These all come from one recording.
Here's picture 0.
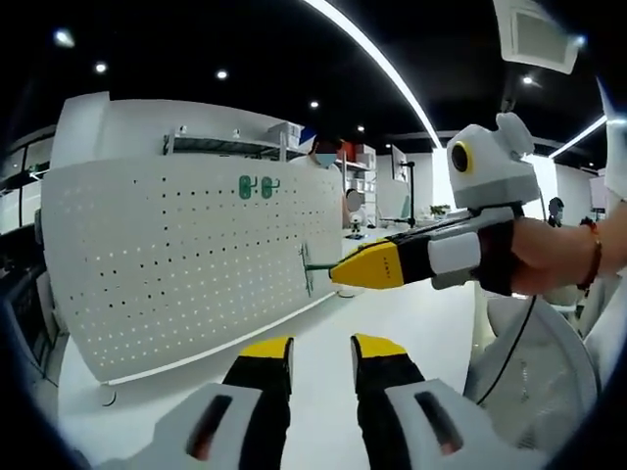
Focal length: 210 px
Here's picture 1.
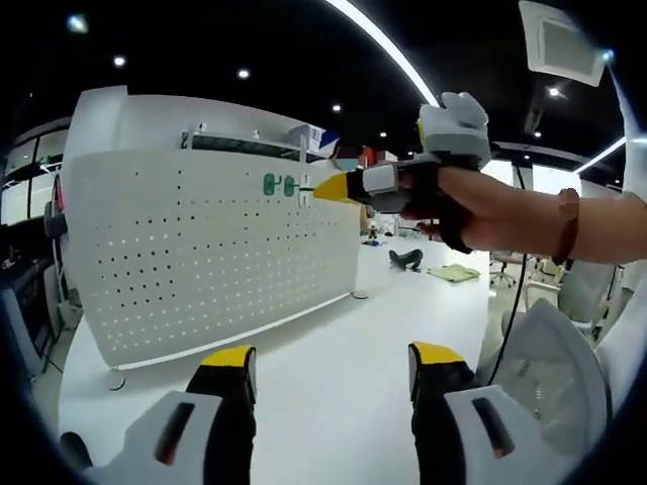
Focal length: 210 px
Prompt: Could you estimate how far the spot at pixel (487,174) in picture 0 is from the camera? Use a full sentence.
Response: The z-distance from the camera to the spot at pixel (487,174) in picture 0 is 99 millimeters.

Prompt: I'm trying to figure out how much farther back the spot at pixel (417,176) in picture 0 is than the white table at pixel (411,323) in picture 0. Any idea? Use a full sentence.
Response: The camera's distance to the spot at pixel (417,176) in picture 0 is greater than its distance to the white table at pixel (411,323) in picture 0 by 4693 millimeters.

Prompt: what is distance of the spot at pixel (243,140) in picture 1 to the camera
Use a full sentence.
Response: From the lens, the spot at pixel (243,140) in picture 1 is about 2079 millimeters away.

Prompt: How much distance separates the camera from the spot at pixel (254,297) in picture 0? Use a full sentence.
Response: The camera sees the spot at pixel (254,297) in picture 0 at a depth of 409 millimeters.

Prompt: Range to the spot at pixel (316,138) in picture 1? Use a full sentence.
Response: The spot at pixel (316,138) in picture 1 has a depth from the camera of 2940 millimeters.

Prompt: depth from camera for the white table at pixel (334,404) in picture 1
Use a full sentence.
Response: From where the picture was taken, the white table at pixel (334,404) in picture 1 is about 252 millimeters away.

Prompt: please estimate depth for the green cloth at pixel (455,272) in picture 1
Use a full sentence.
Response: The image puts the green cloth at pixel (455,272) in picture 1 at a depth of 865 millimeters.

